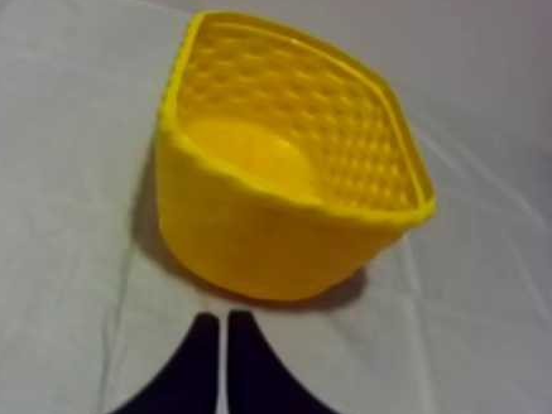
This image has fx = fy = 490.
<question>what is distance of point [450, 303] to the camera
(A) 9 cm (B) 84 cm (C) 40 cm (D) 19 cm</question>
<answer>(C) 40 cm</answer>
<question>Estimate how far from the lens point [392, 239] is.
(A) 28 cm (B) 8 cm (C) 12 cm (D) 18 cm</question>
<answer>(A) 28 cm</answer>
<question>Tell me the distance between point [450, 303] and point [92, 218].
(A) 74 cm (B) 19 cm (C) 47 cm (D) 29 cm</question>
<answer>(D) 29 cm</answer>
<question>Find the distance between point [246, 27] and the camera.
(A) 62 cm (B) 23 cm (C) 100 cm (D) 38 cm</question>
<answer>(D) 38 cm</answer>
<question>I want to know how far point [80, 258] is from the camera.
(A) 29 cm (B) 14 cm</question>
<answer>(A) 29 cm</answer>
<question>What's the range from the camera to point [92, 218]?
(A) 32 cm (B) 20 cm (C) 12 cm</question>
<answer>(A) 32 cm</answer>
<question>Say the depth of point [129, 280].
(A) 29 cm (B) 62 cm (C) 271 cm (D) 129 cm</question>
<answer>(A) 29 cm</answer>
